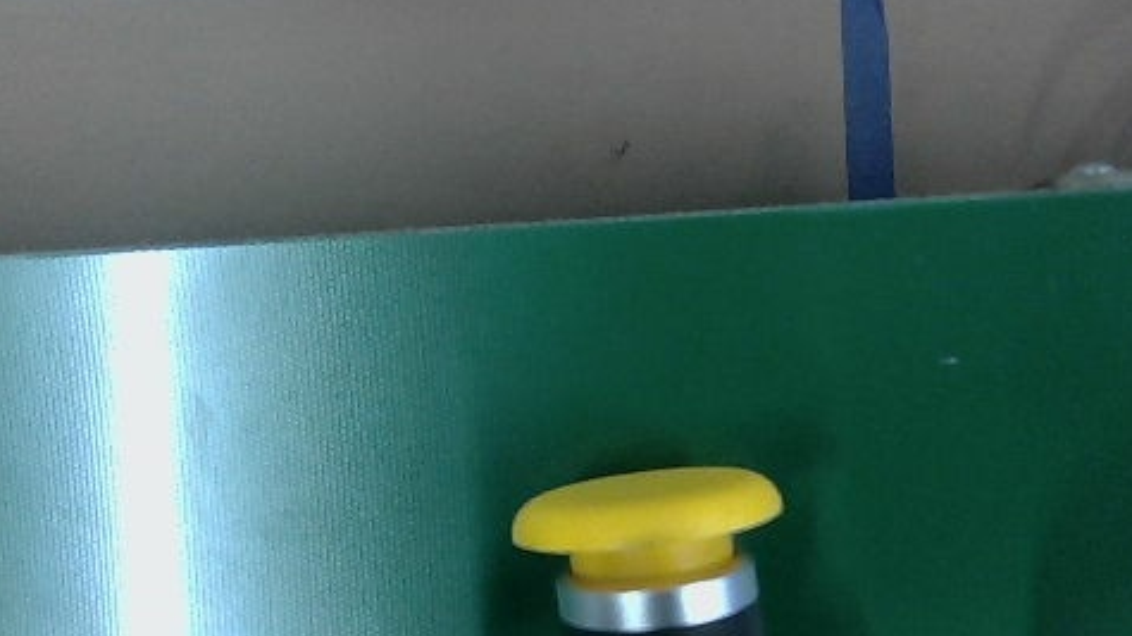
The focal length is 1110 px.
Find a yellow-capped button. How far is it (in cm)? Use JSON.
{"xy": [642, 530], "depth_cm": 16.4}
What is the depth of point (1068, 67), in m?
0.245
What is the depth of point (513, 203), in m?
0.255
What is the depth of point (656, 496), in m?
0.168
